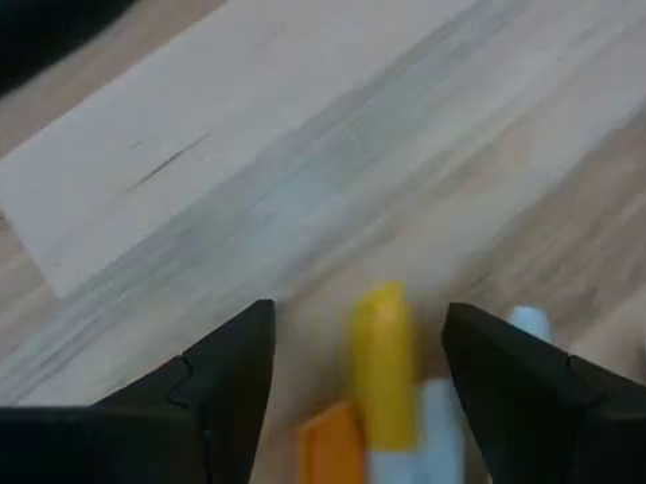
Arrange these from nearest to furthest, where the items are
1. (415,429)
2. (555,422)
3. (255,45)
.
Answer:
1. (555,422)
2. (415,429)
3. (255,45)

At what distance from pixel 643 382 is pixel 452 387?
4.8cm

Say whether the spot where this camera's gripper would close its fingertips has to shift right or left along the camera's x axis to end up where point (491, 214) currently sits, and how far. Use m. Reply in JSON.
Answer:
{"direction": "right", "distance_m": 0.034}

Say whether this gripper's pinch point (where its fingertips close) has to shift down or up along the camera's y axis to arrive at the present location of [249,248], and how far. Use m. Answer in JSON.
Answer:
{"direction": "up", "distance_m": 0.018}

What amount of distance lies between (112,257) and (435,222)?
0.281ft

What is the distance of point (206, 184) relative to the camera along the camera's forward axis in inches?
4.62

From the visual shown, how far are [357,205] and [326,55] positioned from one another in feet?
0.143

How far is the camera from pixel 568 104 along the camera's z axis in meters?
0.118

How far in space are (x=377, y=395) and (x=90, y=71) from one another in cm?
11.7

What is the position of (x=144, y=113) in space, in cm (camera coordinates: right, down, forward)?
(-4.9, -3.6, 12.1)

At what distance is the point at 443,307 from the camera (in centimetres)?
11.1

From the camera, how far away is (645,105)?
0.117 meters

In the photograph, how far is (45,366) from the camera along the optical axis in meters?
0.111

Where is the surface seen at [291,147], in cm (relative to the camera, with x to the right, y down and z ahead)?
(-0.9, -2.6, 11.8)

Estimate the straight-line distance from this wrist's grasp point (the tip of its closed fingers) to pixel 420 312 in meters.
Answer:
0.015

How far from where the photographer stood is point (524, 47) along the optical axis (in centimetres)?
12.1

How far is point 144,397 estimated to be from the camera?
0.196 feet

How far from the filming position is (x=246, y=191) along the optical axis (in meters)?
0.117

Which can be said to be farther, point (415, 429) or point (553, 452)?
point (415, 429)

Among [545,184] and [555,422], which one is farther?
[545,184]

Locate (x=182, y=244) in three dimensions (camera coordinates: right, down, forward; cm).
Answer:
(-3.7, 0.1, 11.5)

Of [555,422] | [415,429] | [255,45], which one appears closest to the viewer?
[555,422]

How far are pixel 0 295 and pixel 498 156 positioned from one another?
13.8cm

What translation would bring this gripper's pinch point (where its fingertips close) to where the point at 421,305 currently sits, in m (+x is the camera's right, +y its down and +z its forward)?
(0.015, -0.004, 0.002)

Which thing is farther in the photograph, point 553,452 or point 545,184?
point 545,184

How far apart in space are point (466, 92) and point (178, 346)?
0.336ft

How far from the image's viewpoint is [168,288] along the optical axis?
0.114 m
